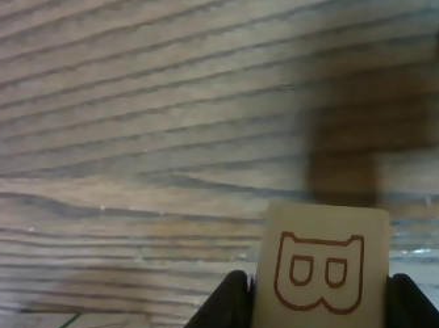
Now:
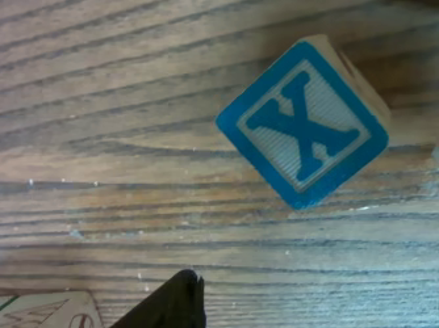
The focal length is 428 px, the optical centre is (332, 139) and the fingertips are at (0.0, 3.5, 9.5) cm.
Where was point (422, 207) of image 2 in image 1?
out of view
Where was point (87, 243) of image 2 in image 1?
[149, 268]
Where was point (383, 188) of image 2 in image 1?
[436, 233]
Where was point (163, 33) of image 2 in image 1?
[236, 79]
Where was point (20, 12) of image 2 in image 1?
[107, 54]
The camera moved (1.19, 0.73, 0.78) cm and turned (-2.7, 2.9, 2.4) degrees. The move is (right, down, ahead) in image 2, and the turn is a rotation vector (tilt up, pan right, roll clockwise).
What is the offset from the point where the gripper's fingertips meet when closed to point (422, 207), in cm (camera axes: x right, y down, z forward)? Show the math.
In image 1: out of view, so can't triangulate
Depth ≈ 13.0 cm
Right of the camera = (x − centre x) × depth ÷ focal length = (422 − 332) × 13.0 ÷ 428 = 2.7 cm
Down from the camera = (y − centre y) × depth ÷ focal length = (207 − 139) × 13.0 ÷ 428 = 2.1 cm
From the fingertips = (right, down, depth) − fingertips = (2.7, 2.1, 13.0) − (0.0, 3.5, 9.5) = (2.7, -1.4, 3.5) cm
Would the fingertips close on that exact spot? no
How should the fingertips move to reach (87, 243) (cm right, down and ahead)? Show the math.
In image 1: (149, 268)
Lens distortion: small
With the camera's turn undone = (149, 268) rotated by (2.7, -2.9, -2.4) degrees = (131, 257)
Disparity in x = 131 − 87 = 44 px
Pixels from centre = 131 − 332 = -201 px
Depth = (focal length × move right − pixels from centre × move ahead) ÷ disparity = (428 × 1.19 − (-201) × 0.78) ÷ 44 = (509.32 − (-156.78)) ÷ 44 = 666.1 ÷ 44 = 15.1 cm
Right of the camera = (x − centre x) × depth ÷ focal length = (87 − 332) × 15.1 ÷ 428 = -8.6 cm
Down from the camera = (y − centre y) × depth ÷ focal length = (243 − 139) × 15.1 ÷ 428 = 3.7 cm
From the fingertips = (right, down, depth) − fingertips = (-8.6, 3.7, 15.1) − (0.0, 3.5, 9.5) = (-8.6, 0.2, 5.6) cm
Would the fingertips close on that exact spot? no
